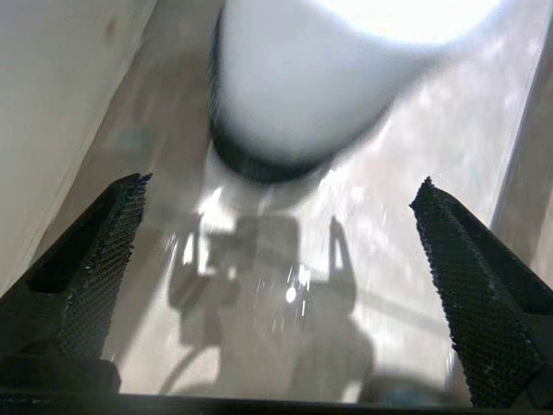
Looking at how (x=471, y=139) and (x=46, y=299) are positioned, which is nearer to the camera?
(x=46, y=299)

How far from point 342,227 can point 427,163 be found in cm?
8.9

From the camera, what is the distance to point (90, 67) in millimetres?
239

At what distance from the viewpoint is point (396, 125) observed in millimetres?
309

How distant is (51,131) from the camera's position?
0.223m

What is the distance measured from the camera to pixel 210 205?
0.276 m

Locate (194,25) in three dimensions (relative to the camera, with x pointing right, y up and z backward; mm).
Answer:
(-65, 143, -289)

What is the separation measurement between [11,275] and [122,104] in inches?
5.68

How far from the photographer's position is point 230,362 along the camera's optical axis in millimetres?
268

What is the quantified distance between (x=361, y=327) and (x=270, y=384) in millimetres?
80

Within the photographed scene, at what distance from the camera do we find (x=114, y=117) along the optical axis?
0.272m

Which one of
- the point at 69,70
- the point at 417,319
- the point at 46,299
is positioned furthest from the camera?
the point at 417,319

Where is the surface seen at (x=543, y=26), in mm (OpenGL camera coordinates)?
(227, 155, -340)

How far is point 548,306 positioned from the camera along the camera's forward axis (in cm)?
8.1

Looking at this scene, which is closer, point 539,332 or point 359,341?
point 539,332

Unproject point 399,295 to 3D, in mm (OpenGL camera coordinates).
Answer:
(93, -67, -294)

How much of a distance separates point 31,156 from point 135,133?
0.077 meters

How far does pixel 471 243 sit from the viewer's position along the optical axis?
96 mm

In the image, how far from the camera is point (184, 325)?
0.265 metres

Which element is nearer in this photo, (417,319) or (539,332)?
(539,332)

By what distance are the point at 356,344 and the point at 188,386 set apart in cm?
12.7

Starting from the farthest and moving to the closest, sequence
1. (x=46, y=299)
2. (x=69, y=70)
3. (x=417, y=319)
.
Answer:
1. (x=417, y=319)
2. (x=69, y=70)
3. (x=46, y=299)

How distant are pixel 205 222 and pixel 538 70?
0.297m
